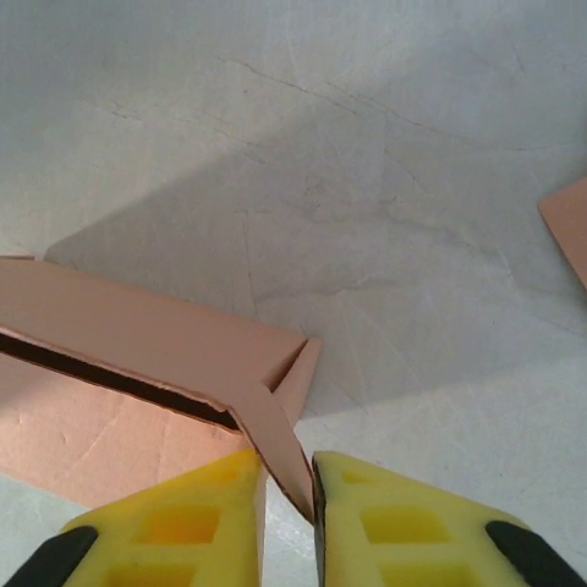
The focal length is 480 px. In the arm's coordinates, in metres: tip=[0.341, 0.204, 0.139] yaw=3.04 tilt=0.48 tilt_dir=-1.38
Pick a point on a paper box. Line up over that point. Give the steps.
Paper box: at (29, 361)
Where the gripper would land: (329, 372)
Offset right in the image ≈ -0.061 m
Offset up in the image ≈ 0.020 m
Image right, in the arm's axes = (cos(yaw), sin(yaw)) = (cos(3.04), sin(3.04)) = (-0.995, 0.101)
Image up, in the arm's axes = (-sin(yaw), cos(yaw)) = (-0.101, -0.995)
Move = offset right × image right + offset up × image up = -0.061 × (-0.995, 0.101) + 0.020 × (-0.101, -0.995) = (0.059, -0.026) m
Goal = tip + move = (0.341, 0.204) + (0.059, -0.026) = (0.400, 0.178) m
Length of the move = √(0.059² + (-0.026)²) = 0.064 m
Lined up before moving (within 0.02 m)? 0.064 ≥ 0.02, so no
